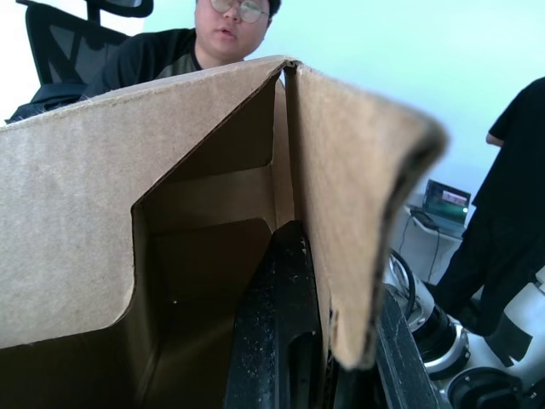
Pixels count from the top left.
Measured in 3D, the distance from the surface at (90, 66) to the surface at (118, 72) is 18.7 cm.
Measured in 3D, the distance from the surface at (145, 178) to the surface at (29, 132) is 2.2 cm.
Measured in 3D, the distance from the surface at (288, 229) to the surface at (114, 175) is 4.0 cm.
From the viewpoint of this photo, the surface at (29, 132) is 5.9 cm away.
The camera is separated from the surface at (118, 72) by 82.4 cm.
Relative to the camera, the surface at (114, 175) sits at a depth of 6.0 cm.
